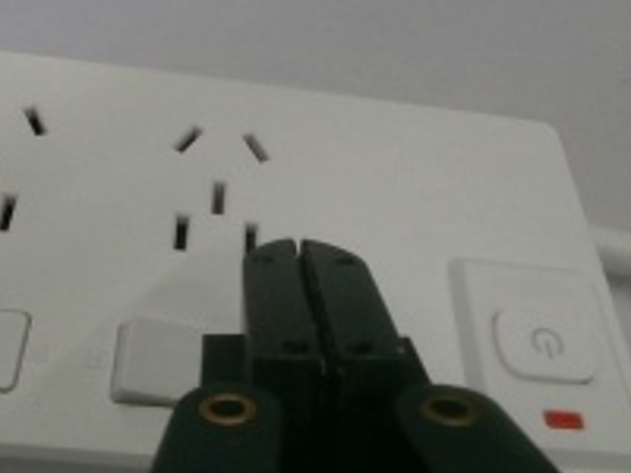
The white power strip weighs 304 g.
closer one? the point at (266, 203) / the point at (367, 329)
point at (367, 329)

Which one's further back, the point at (553, 17) or the point at (216, 165)?
point at (553, 17)

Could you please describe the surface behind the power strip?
The power strip is against a plain, light grey surface.

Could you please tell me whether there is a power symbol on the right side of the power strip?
Yes, there is a power symbol on the button at the right.

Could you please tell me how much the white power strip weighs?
The white power strip weighs 304 g.

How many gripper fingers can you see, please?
There are two gripper fingers in view.

